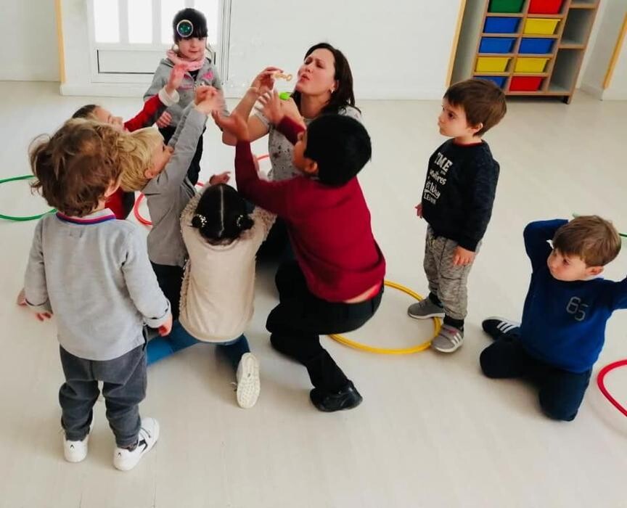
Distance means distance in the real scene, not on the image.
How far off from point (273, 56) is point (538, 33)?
1.89 meters

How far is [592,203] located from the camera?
3.23 meters

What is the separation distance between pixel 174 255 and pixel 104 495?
682 mm

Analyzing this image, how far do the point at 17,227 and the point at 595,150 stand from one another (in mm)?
3285

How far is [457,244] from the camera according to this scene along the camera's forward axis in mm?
1999

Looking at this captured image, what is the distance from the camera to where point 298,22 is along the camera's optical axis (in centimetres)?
418

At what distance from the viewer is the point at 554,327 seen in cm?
185

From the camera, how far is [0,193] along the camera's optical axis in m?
2.77

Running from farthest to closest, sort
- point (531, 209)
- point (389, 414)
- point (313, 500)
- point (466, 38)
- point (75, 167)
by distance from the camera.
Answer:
1. point (466, 38)
2. point (531, 209)
3. point (389, 414)
4. point (313, 500)
5. point (75, 167)

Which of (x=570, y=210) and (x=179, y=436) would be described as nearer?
(x=179, y=436)

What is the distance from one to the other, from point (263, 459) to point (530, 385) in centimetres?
90

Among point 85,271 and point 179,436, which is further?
point 179,436

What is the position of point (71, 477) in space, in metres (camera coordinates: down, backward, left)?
(0.55, -1.55, 0.59)

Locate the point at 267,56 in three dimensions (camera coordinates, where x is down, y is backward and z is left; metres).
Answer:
(-1.31, -4.21, 0.31)

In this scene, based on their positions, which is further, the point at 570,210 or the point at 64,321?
the point at 570,210

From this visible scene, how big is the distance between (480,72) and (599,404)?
10.4ft

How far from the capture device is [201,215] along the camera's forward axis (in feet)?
5.37

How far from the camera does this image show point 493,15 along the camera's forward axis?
14.3 feet

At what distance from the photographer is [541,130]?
418 centimetres

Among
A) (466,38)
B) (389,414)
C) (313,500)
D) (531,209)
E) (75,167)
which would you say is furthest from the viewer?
(466,38)

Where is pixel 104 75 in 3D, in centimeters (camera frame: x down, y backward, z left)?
(-113, -400, 133)

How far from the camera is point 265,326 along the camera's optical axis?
7.03ft

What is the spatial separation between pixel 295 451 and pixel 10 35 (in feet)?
11.3
